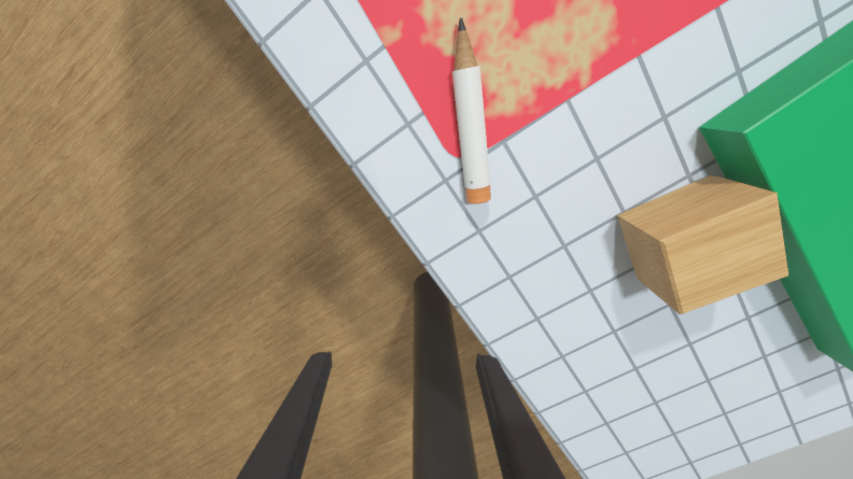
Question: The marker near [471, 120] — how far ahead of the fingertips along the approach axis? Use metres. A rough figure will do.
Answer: About 0.14 m.

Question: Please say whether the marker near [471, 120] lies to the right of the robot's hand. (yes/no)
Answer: Yes.

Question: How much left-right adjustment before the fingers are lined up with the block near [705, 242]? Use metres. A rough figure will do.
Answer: 0.15 m to the right.

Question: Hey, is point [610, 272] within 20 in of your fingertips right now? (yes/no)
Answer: Yes.

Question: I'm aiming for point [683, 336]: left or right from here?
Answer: Right.

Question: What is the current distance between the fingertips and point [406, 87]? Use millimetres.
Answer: About 165 mm.

